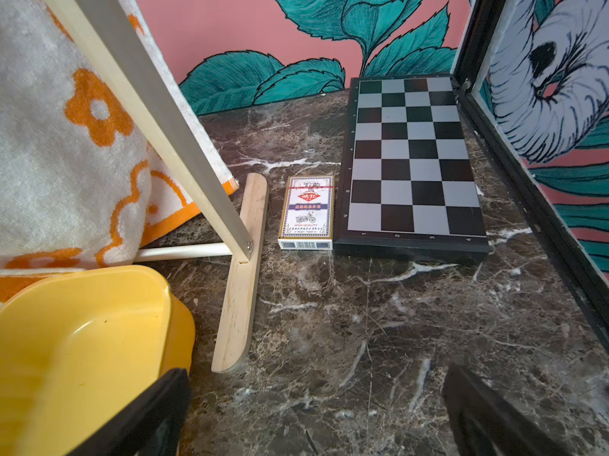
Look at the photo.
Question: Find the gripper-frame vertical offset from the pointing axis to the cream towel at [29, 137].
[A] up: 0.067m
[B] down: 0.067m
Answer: [A]

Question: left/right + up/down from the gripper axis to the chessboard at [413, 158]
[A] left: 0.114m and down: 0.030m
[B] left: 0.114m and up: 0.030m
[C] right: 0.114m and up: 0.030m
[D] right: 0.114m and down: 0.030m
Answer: [C]

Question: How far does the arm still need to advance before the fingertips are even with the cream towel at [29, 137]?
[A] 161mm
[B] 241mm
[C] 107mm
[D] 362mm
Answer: [C]

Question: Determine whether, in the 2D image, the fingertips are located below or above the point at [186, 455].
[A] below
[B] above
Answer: [B]

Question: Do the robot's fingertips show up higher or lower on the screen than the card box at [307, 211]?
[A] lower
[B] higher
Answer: [A]

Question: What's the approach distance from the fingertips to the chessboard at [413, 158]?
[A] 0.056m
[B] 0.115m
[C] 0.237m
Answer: [C]

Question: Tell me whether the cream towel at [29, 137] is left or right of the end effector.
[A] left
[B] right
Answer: [A]

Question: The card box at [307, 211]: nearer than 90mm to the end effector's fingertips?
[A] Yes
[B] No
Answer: [B]

